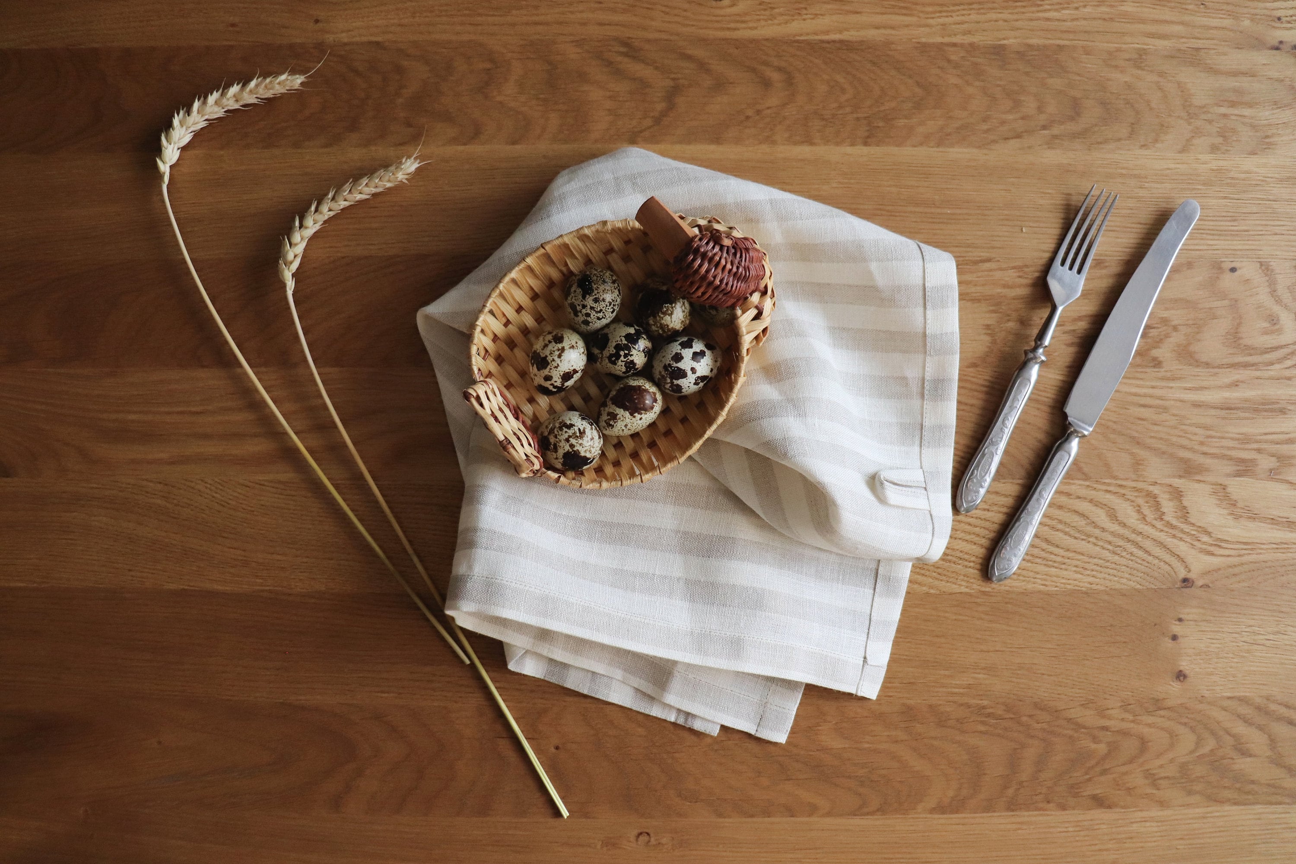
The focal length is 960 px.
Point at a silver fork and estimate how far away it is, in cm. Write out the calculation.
Pixel: (1029, 367)
Endpoints: (964, 512), (1104, 191)
Size in the image = √((1104 − 964)² + (512 − 191)²) = 350 px
True size ≈ 19.4 cm
Distance = focal length × true size / size in the image = 960 × 19.4 / 350 = 53.2 cm
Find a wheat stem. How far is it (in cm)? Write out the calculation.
Pixel: (289, 284)
Endpoints: (315, 201), (564, 817)
Size in the image = √((564 − 315)² + (817 − 201)²) = 664 px
True size ≈ 36.4 cm
Distance = focal length × true size / size in the image = 960 × 36.4 / 664 = 52.6 cm
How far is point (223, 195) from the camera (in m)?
0.548
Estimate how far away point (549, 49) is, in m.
0.554
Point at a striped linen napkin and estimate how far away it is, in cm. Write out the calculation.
Pixel: (751, 496)
Endpoints: (585, 688), (885, 232)
Size in the image = √((885 − 585)² + (688 − 232)²) = 546 px
True size ≈ 29.1 cm
Distance = focal length × true size / size in the image = 960 × 29.1 / 546 = 51.2 cm
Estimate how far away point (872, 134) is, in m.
0.553
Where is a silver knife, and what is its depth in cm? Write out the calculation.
Pixel: (1095, 384)
Endpoints: (994, 580), (1191, 200)
Size in the image = √((1191 − 994)² + (580 − 200)²) = 428 px
True size ≈ 23.8 cm
Distance = focal length × true size / size in the image = 960 × 23.8 / 428 = 53.4 cm
